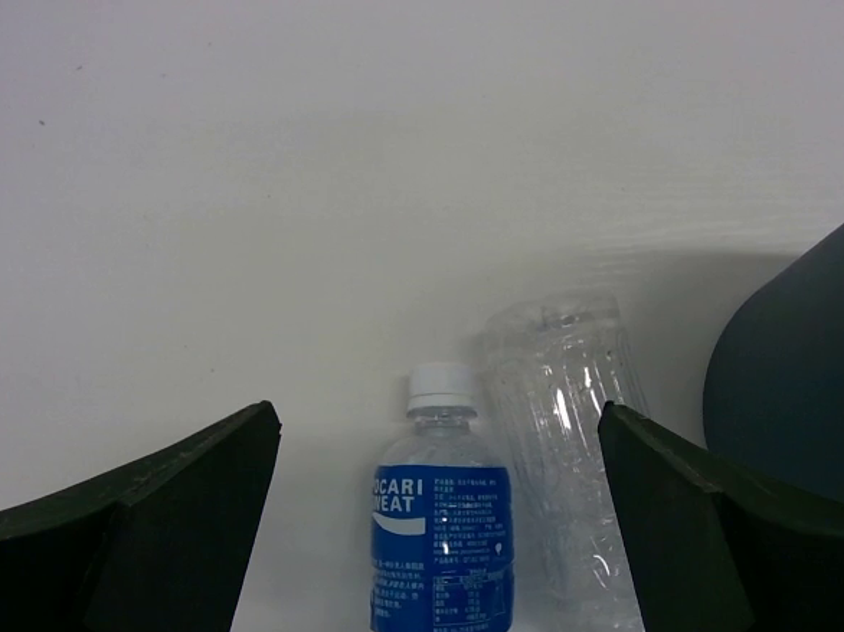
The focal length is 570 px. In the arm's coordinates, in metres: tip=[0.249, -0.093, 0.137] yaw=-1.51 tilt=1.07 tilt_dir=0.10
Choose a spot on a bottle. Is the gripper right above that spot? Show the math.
Bottle: at (442, 598)
Going straight down, the gripper lands at: (462, 434)
Gap right in the image ≈ -0.006 m
Gap up in the image ≈ -0.063 m
Image right, in the arm's axes = (cos(yaw), sin(yaw)) = (cos(-1.51), sin(-1.51)) = (0.061, -0.998)
Image up, in the arm's axes = (-sin(yaw), cos(yaw)) = (0.998, 0.061)
Move = gap right × image right + gap up × image up = -0.006 × (0.061, -0.998) + (-0.063) × (0.998, 0.061) = (-0.063, 0.002) m
Goal = tip + move = (0.249, -0.093) + (-0.063, 0.002) = (0.186, -0.091) m
Length of the move = √((-0.063)² + 0.002²) = 0.063 m
Lined up (within 0.02 m)? 0.063 ≥ 0.02, so no
